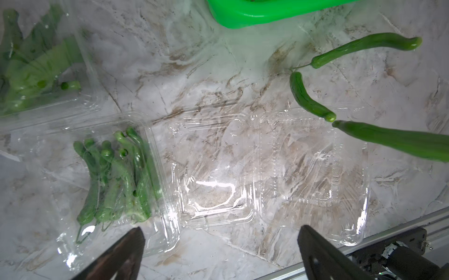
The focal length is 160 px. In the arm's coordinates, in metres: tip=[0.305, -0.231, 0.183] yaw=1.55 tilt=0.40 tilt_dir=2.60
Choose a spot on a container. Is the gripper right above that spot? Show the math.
Container: at (49, 85)
Spot straight below the gripper: (201, 163)
Offset right in the image ~ -0.165 m
Offset up in the image ~ 0.102 m
Image right, in the arm's axes = (cos(yaw), sin(yaw)) = (cos(1.55), sin(1.55)) = (0.021, 1.000)
Image up, in the arm's axes = (-sin(yaw), cos(yaw)) = (-1.000, 0.021)
Move = offset right * image right + offset up * image up = -0.165 * (0.021, 1.000) + 0.102 * (-1.000, 0.021) = (-0.105, -0.163) m
New position = tip + move = (0.305, -0.231) + (-0.105, -0.163) = (0.200, -0.394) m
Distance to move = sqrt((-0.105)**2 + (-0.163)**2) = 0.194 m
Lined up (within 0.02 m)? 0.194 >= 0.02, so no
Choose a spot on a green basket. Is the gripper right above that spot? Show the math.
Green basket: at (236, 14)
Spot straight below the gripper: (201, 163)
Offset right in the image ~ 0.031 m
Offset up in the image ~ 0.161 m
Image right, in the arm's axes = (cos(yaw), sin(yaw)) = (cos(1.55), sin(1.55)) = (0.021, 1.000)
Image up, in the arm's axes = (-sin(yaw), cos(yaw)) = (-1.000, 0.021)
Move = offset right * image right + offset up * image up = 0.031 * (0.021, 1.000) + 0.161 * (-1.000, 0.021) = (-0.160, 0.034) m
New position = tip + move = (0.305, -0.231) + (-0.160, 0.034) = (0.145, -0.197) m
Distance to move = sqrt((-0.160)**2 + 0.034**2) = 0.164 m
Lined up (within 0.02 m)? 0.164 >= 0.02, so no
